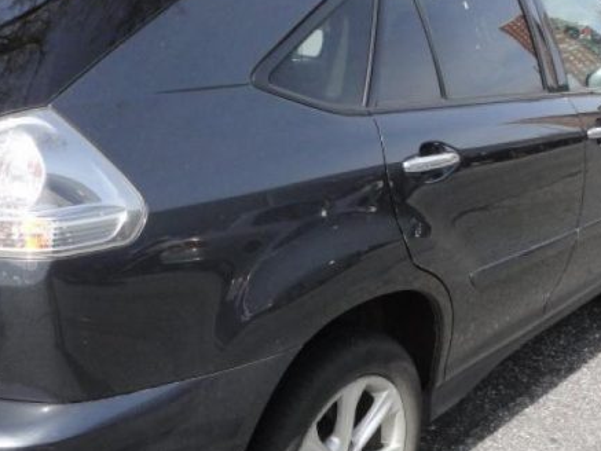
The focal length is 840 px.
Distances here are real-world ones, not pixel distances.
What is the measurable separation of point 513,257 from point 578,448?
2.81 feet

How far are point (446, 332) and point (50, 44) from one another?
4.72ft

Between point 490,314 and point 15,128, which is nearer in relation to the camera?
point 15,128

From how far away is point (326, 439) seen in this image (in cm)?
221

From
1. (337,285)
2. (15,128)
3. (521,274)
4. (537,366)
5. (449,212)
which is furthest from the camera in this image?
(537,366)

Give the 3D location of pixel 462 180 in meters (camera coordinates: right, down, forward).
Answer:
(0.46, -0.13, 2.44)

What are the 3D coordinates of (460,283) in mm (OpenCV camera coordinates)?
(468, 174, 2516)

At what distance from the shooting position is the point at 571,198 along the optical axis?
10.0 feet

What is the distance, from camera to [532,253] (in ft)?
9.50

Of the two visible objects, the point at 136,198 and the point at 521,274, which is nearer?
the point at 136,198

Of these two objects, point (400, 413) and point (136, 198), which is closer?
point (136, 198)

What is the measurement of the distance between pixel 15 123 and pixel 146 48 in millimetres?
329

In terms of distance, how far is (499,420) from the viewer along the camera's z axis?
10.9 ft

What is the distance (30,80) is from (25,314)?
46 cm

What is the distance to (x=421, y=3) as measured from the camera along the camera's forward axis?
8.22 feet

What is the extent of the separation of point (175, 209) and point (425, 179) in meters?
0.87

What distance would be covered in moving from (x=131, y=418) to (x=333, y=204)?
27.3 inches

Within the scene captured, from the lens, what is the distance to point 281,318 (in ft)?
6.07

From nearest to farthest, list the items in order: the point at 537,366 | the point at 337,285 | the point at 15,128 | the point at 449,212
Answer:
the point at 15,128
the point at 337,285
the point at 449,212
the point at 537,366

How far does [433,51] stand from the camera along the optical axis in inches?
99.0

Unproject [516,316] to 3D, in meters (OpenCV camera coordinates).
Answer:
(0.74, 0.32, 2.96)

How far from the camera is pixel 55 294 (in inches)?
60.1

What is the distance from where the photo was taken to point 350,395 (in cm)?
220
